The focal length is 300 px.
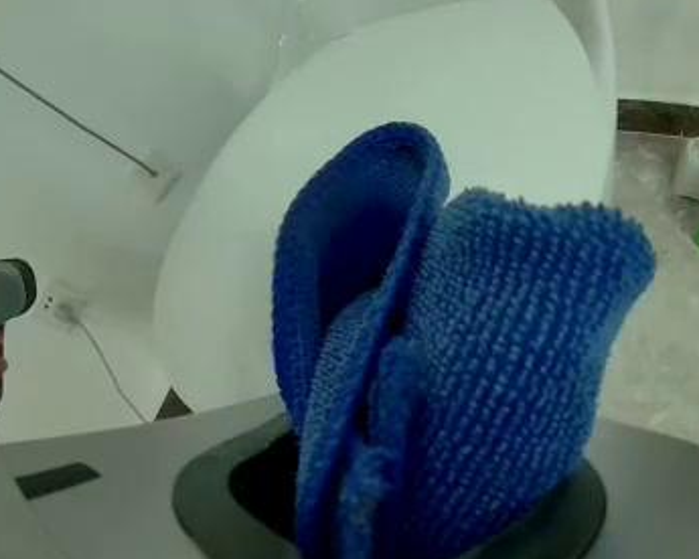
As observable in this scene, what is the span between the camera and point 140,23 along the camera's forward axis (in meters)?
0.46

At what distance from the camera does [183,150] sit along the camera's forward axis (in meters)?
0.64

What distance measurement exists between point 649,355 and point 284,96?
695mm

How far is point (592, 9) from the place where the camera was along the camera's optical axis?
5.64 inches

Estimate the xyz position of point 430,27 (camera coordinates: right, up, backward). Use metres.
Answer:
(0.075, 0.253, -0.238)

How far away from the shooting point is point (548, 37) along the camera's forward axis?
0.16m

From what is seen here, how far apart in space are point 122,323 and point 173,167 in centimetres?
36.9

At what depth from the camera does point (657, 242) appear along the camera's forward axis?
413 mm

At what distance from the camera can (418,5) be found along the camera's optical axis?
27.6 centimetres

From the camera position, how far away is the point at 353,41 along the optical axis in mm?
293

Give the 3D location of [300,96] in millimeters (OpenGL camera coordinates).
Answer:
(-60, 203, -307)

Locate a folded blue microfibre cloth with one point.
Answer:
(436, 395)

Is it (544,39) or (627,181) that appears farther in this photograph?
(627,181)

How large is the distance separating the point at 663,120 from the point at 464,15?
0.65m

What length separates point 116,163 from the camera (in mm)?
541

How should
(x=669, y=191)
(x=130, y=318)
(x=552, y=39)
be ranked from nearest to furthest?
(x=552, y=39)
(x=669, y=191)
(x=130, y=318)

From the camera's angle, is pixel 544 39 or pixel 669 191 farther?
pixel 669 191

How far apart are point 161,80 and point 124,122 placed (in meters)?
0.12
